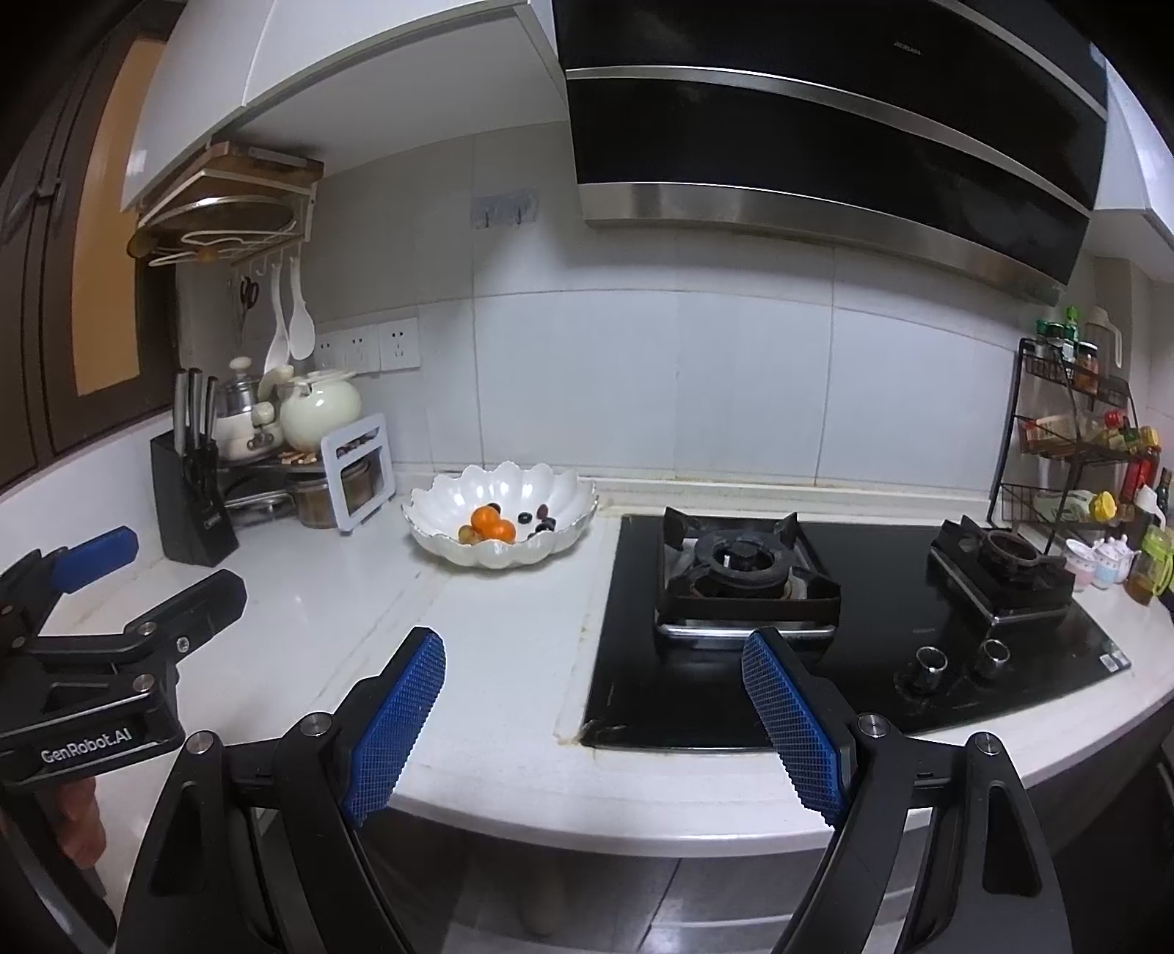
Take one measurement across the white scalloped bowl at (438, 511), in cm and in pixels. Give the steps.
True size ≈ 27.2 cm
Edges: (410, 525), (596, 506)
Size in pixels = √((596 − 410)² + (525 − 506)²) = 187 px
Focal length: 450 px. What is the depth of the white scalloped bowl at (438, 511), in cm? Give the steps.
Distance = focal length × true size ÷ size in pixels = 450 × 27.2 ÷ 187 = 65.5 cm
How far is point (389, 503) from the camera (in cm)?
79.4
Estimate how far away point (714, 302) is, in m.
0.637
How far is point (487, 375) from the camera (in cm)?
73.5
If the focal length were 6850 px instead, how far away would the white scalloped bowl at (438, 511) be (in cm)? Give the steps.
Distance = focal length × true size ÷ size in pixels = 6850 × 27.2 ÷ 187 = 996.4 cm
